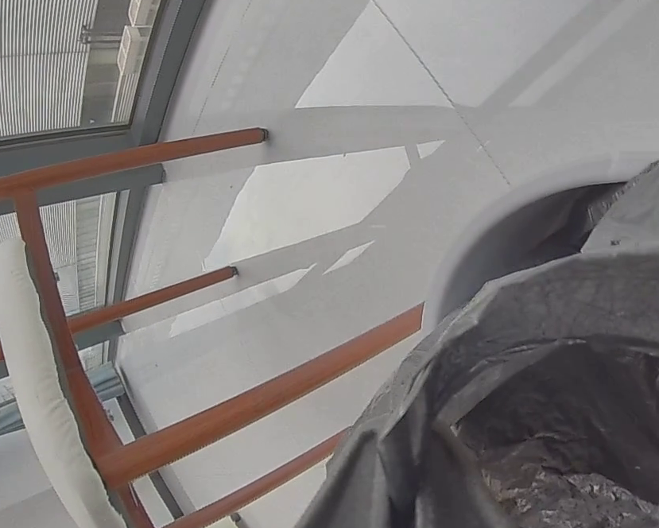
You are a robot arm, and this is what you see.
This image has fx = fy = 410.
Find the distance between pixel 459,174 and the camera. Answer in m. Roughly 0.429 m.
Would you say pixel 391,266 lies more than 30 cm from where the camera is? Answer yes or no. Yes.
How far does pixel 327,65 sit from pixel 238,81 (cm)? They're about 24.9 cm apart.
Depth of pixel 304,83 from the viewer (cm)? It's 57.1 cm away.
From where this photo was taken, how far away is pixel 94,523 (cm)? I'd say 26.2 cm.
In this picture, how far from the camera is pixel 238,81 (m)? Roughly 0.703 m.
